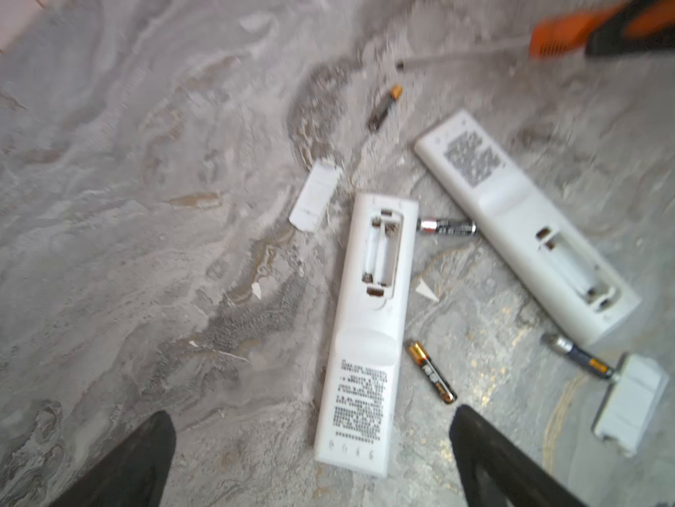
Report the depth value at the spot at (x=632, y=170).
Around 25.4 centimeters
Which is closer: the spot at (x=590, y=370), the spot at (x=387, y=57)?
The spot at (x=590, y=370)
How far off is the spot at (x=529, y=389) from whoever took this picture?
Around 21.1 centimeters
